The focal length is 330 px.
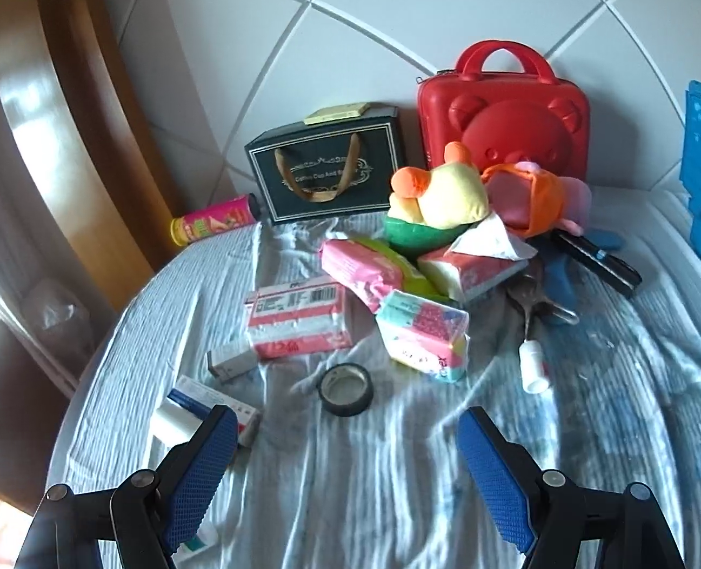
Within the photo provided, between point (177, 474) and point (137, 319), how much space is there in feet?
1.92

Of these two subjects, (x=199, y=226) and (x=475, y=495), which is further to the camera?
(x=199, y=226)

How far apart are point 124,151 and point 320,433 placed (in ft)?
2.39

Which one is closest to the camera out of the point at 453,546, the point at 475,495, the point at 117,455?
the point at 453,546

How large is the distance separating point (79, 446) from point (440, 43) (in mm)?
905

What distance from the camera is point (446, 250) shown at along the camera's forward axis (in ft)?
1.24

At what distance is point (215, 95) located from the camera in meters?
0.60

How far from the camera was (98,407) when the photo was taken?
0.38 metres

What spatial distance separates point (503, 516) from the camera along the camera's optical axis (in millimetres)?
64

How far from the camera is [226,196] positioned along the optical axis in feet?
2.54

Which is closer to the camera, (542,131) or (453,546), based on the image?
(453,546)

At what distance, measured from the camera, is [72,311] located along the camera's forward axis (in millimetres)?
881

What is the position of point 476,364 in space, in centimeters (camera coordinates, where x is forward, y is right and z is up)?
(31.7, 12.9, -8.0)

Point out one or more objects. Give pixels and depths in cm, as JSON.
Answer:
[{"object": "black tape roll", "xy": [345, 389], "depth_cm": 33.0}, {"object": "red bear-face case", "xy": [505, 107], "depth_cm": 41.0}, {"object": "black marker", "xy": [599, 263], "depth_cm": 35.0}, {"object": "small white bottle", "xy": [533, 366], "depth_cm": 27.6}, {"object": "pink can", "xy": [213, 220], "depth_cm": 66.7}, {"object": "dark gift bag", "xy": [326, 172], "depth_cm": 56.6}]

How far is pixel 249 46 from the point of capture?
52.9 centimetres

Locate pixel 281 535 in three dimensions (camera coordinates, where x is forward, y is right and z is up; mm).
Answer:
(220, -60, -211)

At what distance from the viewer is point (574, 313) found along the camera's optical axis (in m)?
0.34

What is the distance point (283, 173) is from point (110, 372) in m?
0.45
